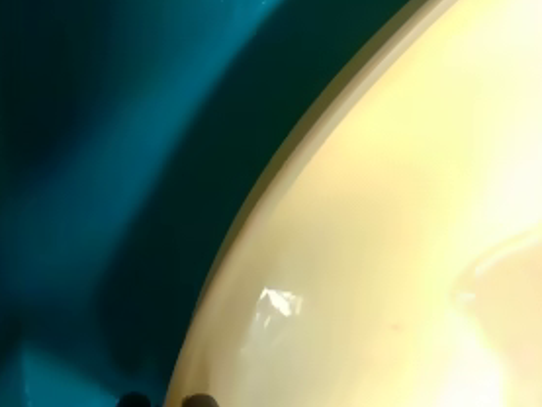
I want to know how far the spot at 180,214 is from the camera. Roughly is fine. 9 cm
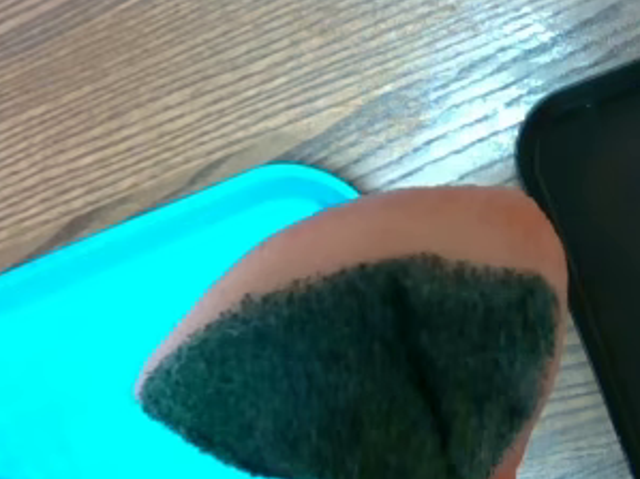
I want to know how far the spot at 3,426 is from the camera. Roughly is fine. 38 cm
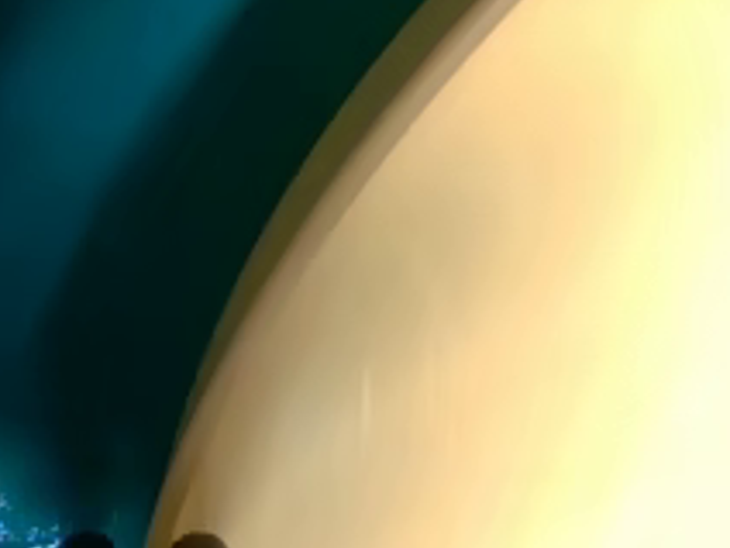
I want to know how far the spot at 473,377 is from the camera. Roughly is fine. 10 cm
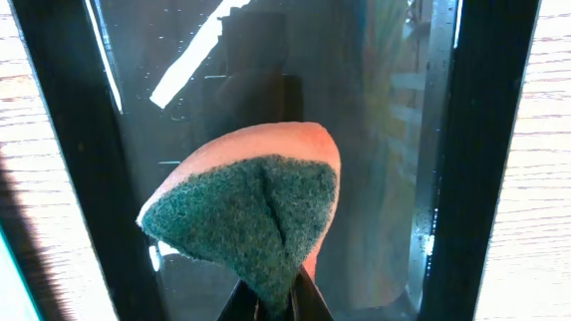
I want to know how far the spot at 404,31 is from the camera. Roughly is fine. 16 cm
